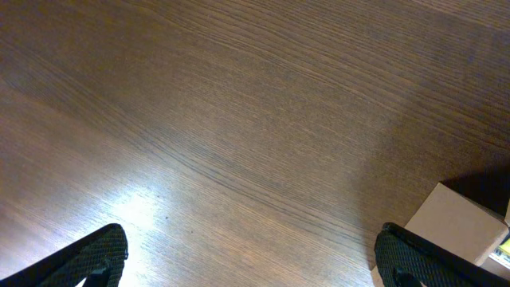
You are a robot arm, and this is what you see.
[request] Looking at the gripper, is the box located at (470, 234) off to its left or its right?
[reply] Right.
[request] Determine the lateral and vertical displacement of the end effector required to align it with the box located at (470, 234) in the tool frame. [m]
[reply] Right by 0.171 m / down by 0.082 m.
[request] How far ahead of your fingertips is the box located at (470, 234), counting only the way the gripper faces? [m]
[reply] 0.081 m.
